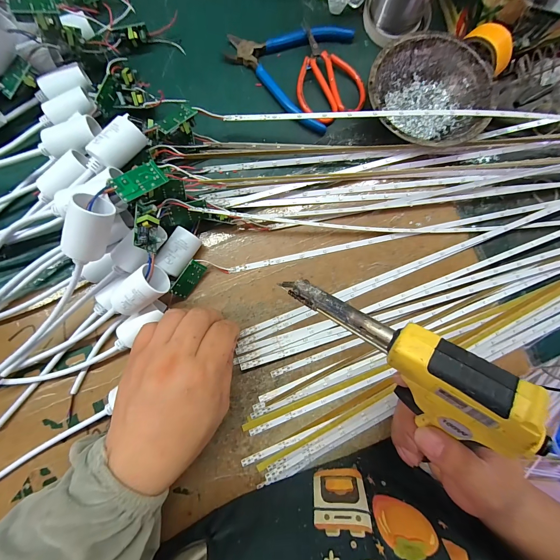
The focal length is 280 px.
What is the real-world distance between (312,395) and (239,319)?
0.10 metres

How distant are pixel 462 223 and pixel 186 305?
12.06 inches

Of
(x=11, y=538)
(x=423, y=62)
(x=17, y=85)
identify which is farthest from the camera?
(x=423, y=62)

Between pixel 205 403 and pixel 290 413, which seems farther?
pixel 290 413

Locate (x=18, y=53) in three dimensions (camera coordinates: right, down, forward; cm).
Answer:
(-25.1, -21.7, 26.4)

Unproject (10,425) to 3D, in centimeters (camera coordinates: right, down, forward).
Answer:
(-24.7, 13.4, 25.3)

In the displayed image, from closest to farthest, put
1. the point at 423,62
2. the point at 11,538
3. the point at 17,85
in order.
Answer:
the point at 11,538 → the point at 17,85 → the point at 423,62

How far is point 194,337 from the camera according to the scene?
0.686 feet

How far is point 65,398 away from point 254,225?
9.61 inches

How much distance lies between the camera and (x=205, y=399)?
19.3 centimetres

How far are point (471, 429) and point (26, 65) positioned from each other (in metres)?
0.48

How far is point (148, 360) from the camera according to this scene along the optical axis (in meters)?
0.20

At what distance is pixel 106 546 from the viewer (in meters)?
0.17

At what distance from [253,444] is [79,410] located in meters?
0.17

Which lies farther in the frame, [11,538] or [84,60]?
[84,60]

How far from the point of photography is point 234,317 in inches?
10.86

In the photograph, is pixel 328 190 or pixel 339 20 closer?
pixel 328 190

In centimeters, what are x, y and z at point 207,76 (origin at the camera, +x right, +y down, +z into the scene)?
(-8.2, -23.1, 31.3)

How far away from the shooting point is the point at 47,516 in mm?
171

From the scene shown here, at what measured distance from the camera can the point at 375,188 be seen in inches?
11.77

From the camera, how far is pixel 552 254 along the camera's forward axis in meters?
0.28

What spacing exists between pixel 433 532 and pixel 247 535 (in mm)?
142

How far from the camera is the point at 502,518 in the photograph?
0.22 m
